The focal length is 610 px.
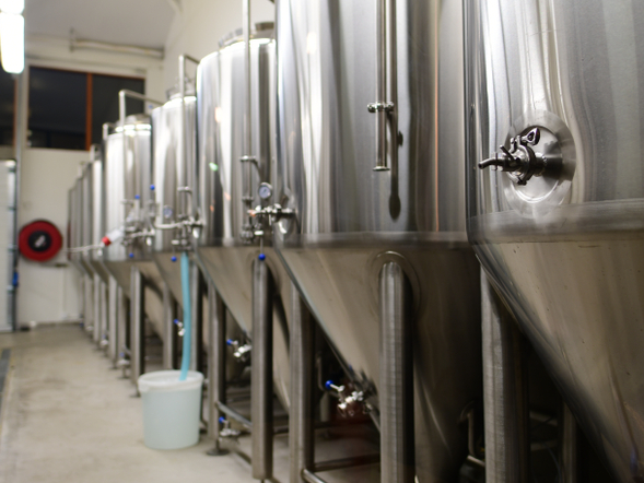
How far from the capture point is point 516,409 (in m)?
1.16

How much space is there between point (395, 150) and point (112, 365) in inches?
189

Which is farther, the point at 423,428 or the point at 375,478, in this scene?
the point at 375,478

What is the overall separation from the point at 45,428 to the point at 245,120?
2217 mm

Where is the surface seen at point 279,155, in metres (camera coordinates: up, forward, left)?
(0.27, 1.92, 0.13)

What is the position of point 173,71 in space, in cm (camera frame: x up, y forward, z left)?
(237, 843, 207)

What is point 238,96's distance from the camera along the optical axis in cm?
261

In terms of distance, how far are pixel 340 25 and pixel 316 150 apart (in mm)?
336

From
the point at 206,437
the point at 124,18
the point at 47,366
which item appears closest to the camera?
the point at 206,437

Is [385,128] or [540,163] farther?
[385,128]

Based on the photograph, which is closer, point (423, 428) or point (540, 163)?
point (540, 163)

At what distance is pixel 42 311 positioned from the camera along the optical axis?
8.67 m

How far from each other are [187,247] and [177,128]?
34.2 inches

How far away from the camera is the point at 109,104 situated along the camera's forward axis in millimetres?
9353

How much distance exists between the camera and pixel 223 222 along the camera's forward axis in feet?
8.70

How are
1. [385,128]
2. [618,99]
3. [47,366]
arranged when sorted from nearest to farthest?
[618,99], [385,128], [47,366]

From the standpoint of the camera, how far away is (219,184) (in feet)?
8.83

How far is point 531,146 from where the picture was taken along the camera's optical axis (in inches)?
36.2

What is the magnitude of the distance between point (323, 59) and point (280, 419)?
76.6 inches

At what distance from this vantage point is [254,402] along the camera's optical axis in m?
2.37

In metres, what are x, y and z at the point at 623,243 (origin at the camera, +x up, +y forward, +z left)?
(0.00, 0.81, -0.41)

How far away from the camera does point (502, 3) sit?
101 cm

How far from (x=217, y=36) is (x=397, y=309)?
4.59 metres
